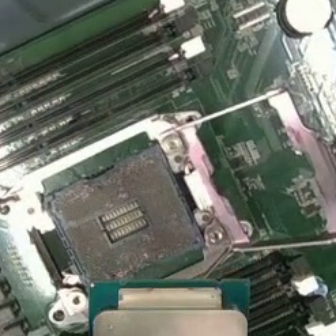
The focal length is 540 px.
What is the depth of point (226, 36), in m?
0.24
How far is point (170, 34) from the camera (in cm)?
22.8
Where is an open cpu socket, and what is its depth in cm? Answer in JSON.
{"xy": [121, 218], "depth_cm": 24.7}
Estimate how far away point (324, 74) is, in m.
0.24
